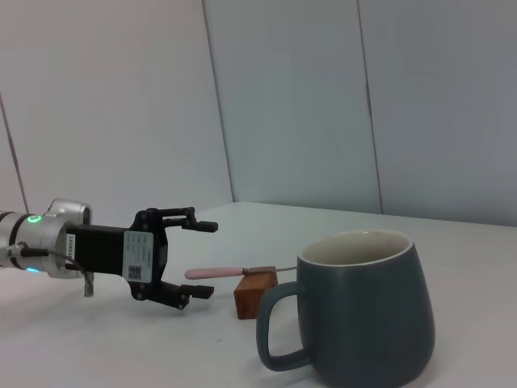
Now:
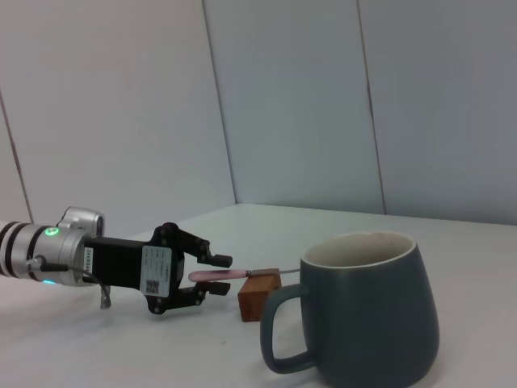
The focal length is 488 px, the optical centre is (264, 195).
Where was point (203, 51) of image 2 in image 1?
[202, 48]
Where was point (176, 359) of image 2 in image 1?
[172, 355]
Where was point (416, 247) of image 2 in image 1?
[413, 246]
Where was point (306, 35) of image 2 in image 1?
[306, 33]
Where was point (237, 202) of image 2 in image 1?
[234, 200]
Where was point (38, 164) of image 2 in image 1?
[35, 159]
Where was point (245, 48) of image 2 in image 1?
[244, 45]
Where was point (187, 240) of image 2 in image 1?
moved
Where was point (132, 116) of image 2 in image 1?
[130, 113]
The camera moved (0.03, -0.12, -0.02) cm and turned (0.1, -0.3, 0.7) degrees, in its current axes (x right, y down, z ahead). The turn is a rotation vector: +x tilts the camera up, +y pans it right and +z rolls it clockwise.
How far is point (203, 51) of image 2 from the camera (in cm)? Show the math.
Same point in image 1: (202, 48)
Lens distortion: small
With the camera's turn undone = (202, 48) rotated by (-0.1, 0.3, -0.7) degrees = (203, 50)
Shift in y = 50 - 51 = -1 px, too small to triangulate
Depth: about 102.4 cm
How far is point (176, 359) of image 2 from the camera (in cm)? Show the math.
Same point in image 1: (172, 355)
Lens distortion: small
With the camera's turn undone = (172, 355) rotated by (-0.1, 0.3, -0.7) degrees = (177, 357)
Shift in y = 357 - 359 = -2 px, too small to triangulate
Depth: about 43.0 cm
